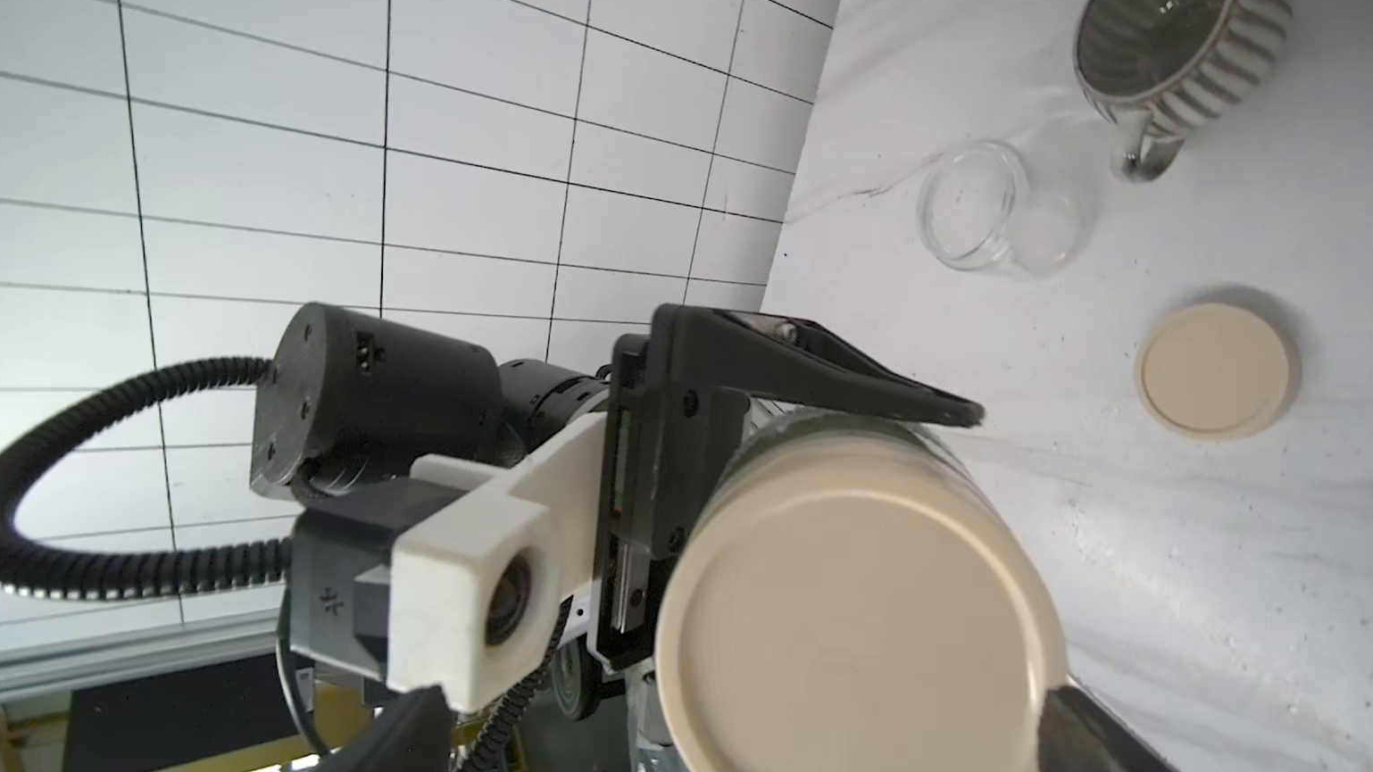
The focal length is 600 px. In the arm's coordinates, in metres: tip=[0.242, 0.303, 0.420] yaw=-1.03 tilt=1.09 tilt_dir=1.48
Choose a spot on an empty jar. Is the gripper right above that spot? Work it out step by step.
Empty jar: pixel (986, 217)
Going straight down, the gripper lands at: (904, 675)
Offset right in the picture ~ -0.164 m, after correcting for the viewing angle (in raw pixels, the point is right of the landing spot)
Offset up in the picture ~ 0.185 m
Picture right, in the arm's axes = (cos(yaw), sin(yaw)) = (cos(-1.03), sin(-1.03)) = (0.515, -0.857)
Picture up, in the arm's axes = (-sin(yaw), cos(yaw)) = (0.857, 0.515)
Move = offset right * picture right + offset up * picture up = -0.164 * (0.515, -0.857) + 0.185 * (0.857, 0.515) = (0.074, 0.236) m
New position = tip + move = (0.242, 0.303) + (0.074, 0.236) = (0.316, 0.539) m
Distance to move = sqrt(0.074**2 + 0.236**2) = 0.247 m
Lined up (within 0.02 m)? 0.247 >= 0.02, so no
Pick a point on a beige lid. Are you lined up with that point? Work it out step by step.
Beige lid: pixel (856, 672)
Going straight down, the gripper lands at: (904, 675)
Offset right in the picture ~ -0.007 m
Offset up in the picture ~ 0.000 m
Picture right, in the arm's axes = (cos(yaw), sin(yaw)) = (cos(-1.03), sin(-1.03)) = (0.515, -0.857)
Picture up, in the arm's axes = (-sin(yaw), cos(yaw)) = (0.857, 0.515)
Move = offset right * picture right + offset up * picture up = -0.007 * (0.515, -0.857) + 0.000 * (0.857, 0.515) = (-0.004, 0.006) m
New position = tip + move = (0.242, 0.303) + (-0.004, 0.006) = (0.238, 0.309) m
Distance to move = sqrt((-0.004)**2 + 0.006**2) = 0.007 m
Lined up (within 0.02 m)? 0.007 < 0.02, so yes
